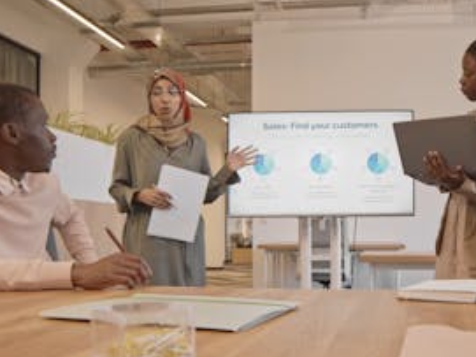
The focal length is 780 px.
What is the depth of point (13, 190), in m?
1.389
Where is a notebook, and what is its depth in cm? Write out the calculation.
Location: (197, 310)
Opposite edges: (41, 312), (295, 308)
Size in the image = √((295 − 41)² + (312 − 308)²) = 254 px
Actual size ≈ 31.1 cm
Depth = focal length × actual size / size in the image = 780 × 31.1 / 254 = 95.5 cm
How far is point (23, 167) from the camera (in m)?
1.448
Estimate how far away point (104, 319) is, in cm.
73.0
